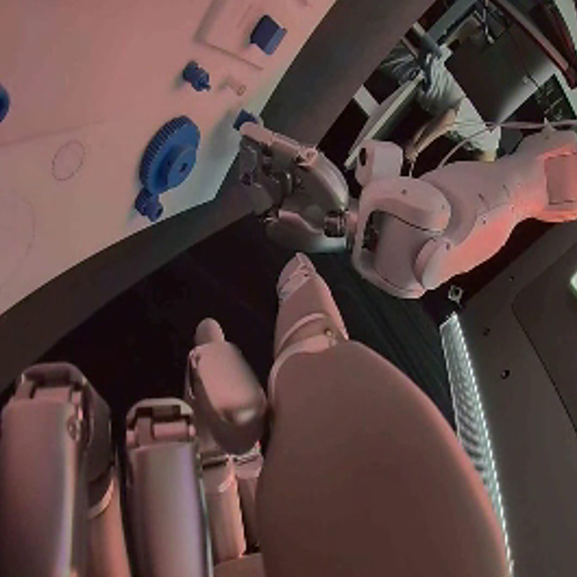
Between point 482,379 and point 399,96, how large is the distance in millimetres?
1630

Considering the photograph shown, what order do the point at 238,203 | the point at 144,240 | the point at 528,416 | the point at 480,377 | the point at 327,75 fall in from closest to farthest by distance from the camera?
the point at 144,240, the point at 327,75, the point at 238,203, the point at 528,416, the point at 480,377

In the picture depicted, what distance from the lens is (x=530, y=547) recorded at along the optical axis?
870 millimetres

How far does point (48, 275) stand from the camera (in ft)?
0.620

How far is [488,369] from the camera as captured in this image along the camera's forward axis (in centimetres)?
185.5

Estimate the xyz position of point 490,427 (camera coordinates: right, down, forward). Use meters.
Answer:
(1.317, 0.649, 1.521)

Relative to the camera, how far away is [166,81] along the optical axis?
188mm

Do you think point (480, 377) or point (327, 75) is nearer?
point (327, 75)

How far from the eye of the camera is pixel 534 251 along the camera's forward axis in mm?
2206

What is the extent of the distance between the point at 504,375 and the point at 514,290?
0.786 metres

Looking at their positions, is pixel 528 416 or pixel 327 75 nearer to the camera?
pixel 327 75

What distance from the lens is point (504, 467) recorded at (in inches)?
50.16

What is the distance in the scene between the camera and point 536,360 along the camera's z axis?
1543mm

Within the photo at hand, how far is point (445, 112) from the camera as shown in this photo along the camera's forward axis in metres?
1.685

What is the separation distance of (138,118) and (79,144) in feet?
0.157

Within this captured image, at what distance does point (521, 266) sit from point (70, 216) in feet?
10.063

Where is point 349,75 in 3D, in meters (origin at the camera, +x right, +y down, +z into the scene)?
(0.116, -0.344, 0.539)

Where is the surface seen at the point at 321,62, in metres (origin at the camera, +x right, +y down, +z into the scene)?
(0.045, -0.266, 0.394)

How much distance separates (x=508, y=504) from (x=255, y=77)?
180.4 centimetres

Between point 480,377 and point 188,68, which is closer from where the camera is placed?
point 188,68

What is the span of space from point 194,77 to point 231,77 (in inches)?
2.65

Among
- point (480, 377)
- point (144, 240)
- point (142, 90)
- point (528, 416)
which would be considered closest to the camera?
point (142, 90)

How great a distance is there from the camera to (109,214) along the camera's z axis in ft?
0.742
